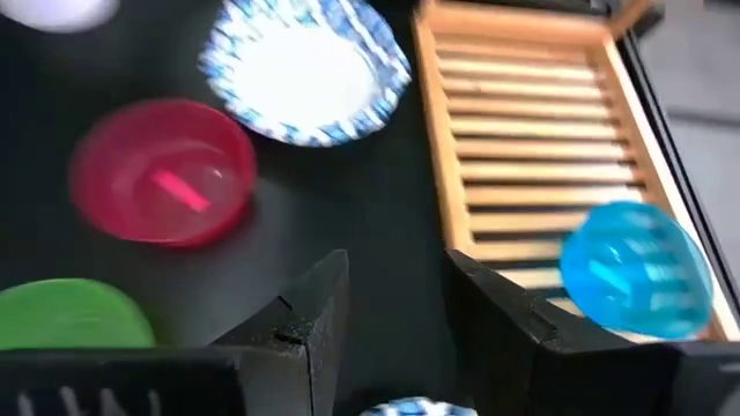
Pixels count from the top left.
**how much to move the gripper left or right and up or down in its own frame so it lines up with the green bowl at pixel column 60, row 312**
21.6 cm left, then 9.6 cm down

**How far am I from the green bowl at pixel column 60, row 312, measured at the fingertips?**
26.2 cm

